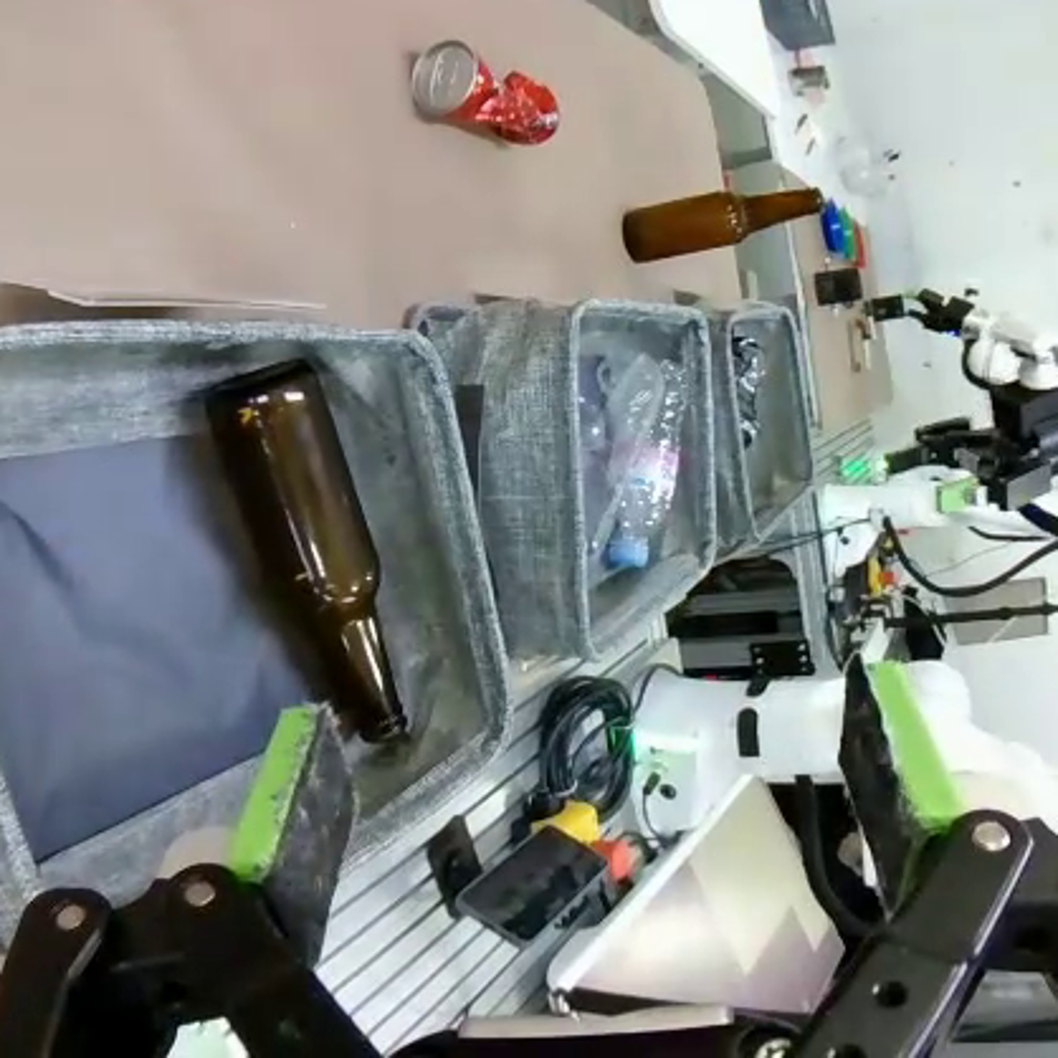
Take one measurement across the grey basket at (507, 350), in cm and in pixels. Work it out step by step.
True span ≈ 20.1 cm
Opposite edges: (559, 307), (573, 653)
Span in the image = √((573 - 559)² + (653 - 307)²) = 346 px
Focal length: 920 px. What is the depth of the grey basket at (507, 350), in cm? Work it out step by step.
Depth = focal length × true span / span in the image = 920 × 20.1 / 346 = 53.4 cm
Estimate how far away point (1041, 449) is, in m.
0.719
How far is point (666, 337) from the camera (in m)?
0.765
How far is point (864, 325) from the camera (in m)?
2.542
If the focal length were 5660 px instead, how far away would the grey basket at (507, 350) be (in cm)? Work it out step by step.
Depth = focal length × true span / span in the image = 5660 × 20.1 / 346 = 328.8 cm
